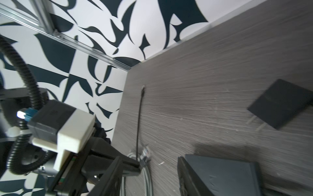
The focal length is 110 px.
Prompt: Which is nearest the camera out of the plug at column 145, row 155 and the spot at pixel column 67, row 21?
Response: the plug at column 145, row 155

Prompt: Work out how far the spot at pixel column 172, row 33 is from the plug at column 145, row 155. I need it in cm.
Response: 38.6 cm

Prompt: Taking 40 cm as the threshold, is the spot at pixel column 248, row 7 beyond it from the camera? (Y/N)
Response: N

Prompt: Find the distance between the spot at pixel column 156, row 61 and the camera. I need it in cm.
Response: 43.7 cm

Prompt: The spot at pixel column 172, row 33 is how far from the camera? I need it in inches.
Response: 14.6 in

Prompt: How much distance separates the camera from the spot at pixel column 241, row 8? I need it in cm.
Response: 22.4 cm

